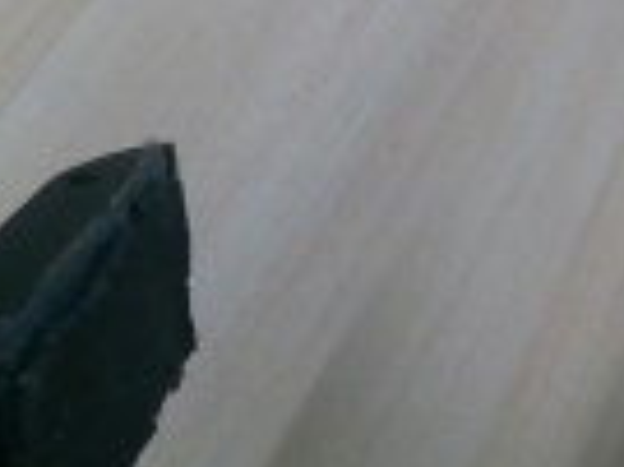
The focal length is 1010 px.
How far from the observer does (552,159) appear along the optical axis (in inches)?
5.64

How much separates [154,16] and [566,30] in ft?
0.210

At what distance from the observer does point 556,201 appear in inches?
5.54

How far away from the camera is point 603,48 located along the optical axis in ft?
0.490

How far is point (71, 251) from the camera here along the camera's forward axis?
0.078 m

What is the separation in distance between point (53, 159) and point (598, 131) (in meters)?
0.079

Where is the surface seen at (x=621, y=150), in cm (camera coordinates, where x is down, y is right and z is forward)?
(-1.2, 4.6, 14.3)

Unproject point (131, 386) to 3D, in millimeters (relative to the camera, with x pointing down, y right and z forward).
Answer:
(12, -14, 85)

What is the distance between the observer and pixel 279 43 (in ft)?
0.508

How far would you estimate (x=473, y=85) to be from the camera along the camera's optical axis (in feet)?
0.489

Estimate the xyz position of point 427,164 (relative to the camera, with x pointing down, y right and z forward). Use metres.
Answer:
(-0.010, 0.017, 0.145)

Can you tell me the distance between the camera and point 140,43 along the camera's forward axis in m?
0.157

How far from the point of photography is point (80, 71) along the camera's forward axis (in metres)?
0.156

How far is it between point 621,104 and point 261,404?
0.222ft

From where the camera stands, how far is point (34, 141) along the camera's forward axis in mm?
152

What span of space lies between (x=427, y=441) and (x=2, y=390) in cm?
7.4
